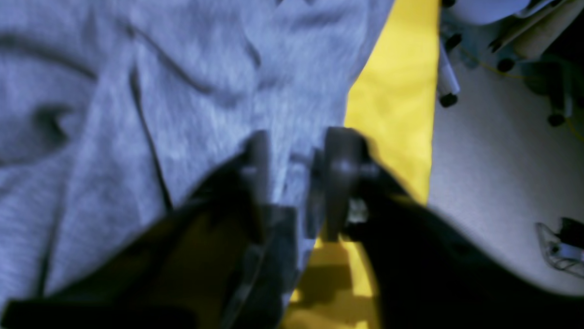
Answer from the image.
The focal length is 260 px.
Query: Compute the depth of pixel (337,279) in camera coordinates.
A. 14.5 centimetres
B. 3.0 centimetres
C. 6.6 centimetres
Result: A
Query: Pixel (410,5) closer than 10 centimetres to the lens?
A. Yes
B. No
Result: B
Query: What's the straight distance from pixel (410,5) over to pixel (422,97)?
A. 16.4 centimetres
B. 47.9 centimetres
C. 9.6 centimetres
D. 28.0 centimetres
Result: C
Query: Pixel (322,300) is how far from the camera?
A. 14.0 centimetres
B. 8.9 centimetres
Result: A
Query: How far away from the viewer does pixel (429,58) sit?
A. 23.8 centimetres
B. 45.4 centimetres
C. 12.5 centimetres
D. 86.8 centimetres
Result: A
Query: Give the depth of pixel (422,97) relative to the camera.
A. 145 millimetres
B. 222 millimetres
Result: B
